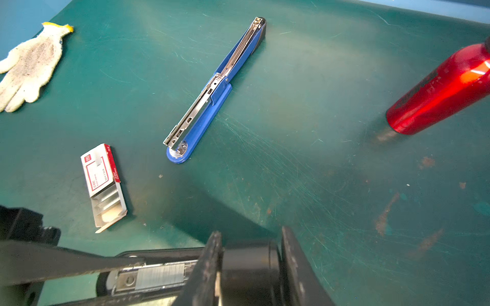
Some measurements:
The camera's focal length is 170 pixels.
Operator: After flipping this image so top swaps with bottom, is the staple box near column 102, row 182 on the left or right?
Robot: left
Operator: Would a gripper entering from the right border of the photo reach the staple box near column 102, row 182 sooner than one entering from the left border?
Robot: no
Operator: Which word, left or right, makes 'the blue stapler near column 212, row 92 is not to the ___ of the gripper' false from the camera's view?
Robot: left
